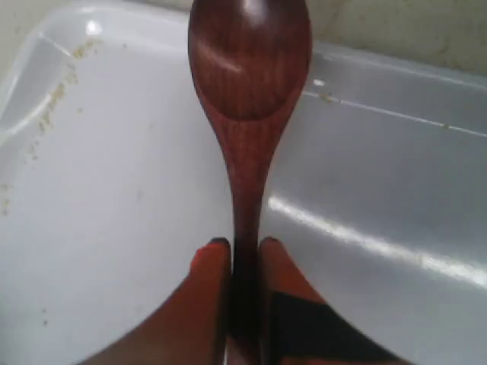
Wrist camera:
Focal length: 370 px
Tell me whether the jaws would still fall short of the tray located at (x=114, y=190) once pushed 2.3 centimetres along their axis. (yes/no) Yes
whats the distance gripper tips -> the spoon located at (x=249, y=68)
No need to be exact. Approx. 0.06 metres
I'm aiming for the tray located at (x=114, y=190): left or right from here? Left
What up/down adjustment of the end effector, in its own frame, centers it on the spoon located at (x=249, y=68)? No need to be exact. Up by 0.06 metres
